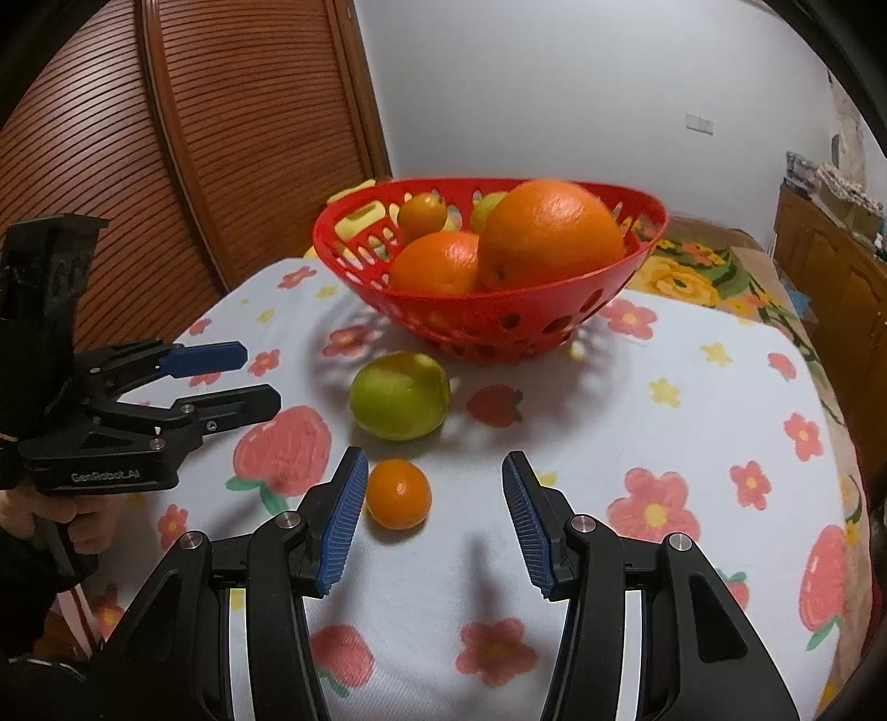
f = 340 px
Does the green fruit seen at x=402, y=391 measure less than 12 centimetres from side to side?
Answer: yes
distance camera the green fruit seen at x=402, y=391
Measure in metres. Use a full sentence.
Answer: The green fruit seen at x=402, y=391 has a depth from the camera of 0.173 metres.
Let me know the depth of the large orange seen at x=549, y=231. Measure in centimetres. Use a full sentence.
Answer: The camera sees the large orange seen at x=549, y=231 at a depth of 14.2 centimetres.
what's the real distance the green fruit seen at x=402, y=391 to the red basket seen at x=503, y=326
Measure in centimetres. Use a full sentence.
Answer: A straight line from the green fruit seen at x=402, y=391 to the red basket seen at x=503, y=326 would be 6.1 centimetres long.
